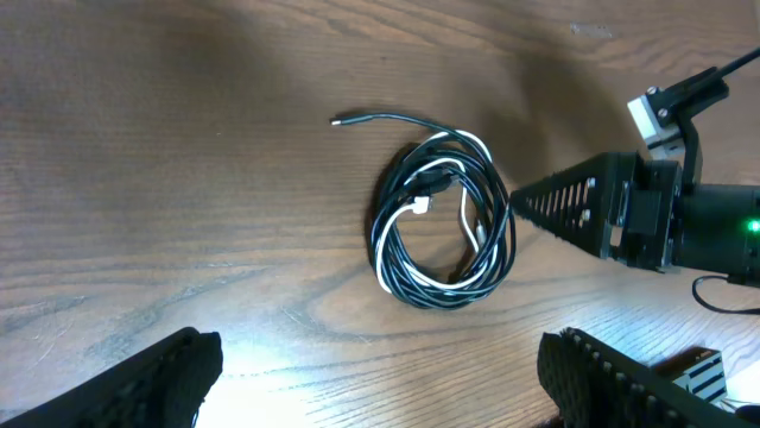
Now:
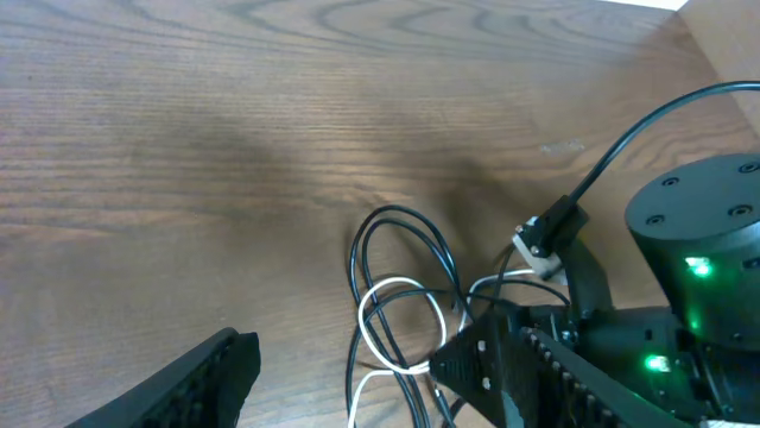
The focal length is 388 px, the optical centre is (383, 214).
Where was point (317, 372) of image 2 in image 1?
[316, 208]
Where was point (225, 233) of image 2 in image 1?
[223, 37]
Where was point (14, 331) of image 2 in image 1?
out of view
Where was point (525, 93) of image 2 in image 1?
out of view
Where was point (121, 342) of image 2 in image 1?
[100, 138]
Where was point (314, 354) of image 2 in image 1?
[314, 190]
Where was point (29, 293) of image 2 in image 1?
out of view
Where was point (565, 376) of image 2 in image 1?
on the gripper
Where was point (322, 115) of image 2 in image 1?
out of view
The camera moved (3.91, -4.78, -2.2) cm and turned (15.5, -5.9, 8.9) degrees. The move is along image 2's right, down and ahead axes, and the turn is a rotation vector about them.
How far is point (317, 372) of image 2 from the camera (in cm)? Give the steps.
In image 1: (316, 208)
Lens distortion: small
Corrected for the turn = (316, 208) rotated by (-15.5, 5.9, -8.9) degrees = (363, 322)
Disparity in y = 322 - 372 = -50 px
Pixels from centre = 322 - 214 = 108 px
Depth = (focal length * move down - pixels from centre * move ahead) / disparity = (388 * (-4.78) - 108 * (-2.2)) / (-50) = (-1854.64 - (-237.6)) / (-50) = -1617.04 / (-50) = 32.3 cm
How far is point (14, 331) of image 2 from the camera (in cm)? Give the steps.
In image 1: out of view, so can't triangulate
Depth ~ 26.0 cm
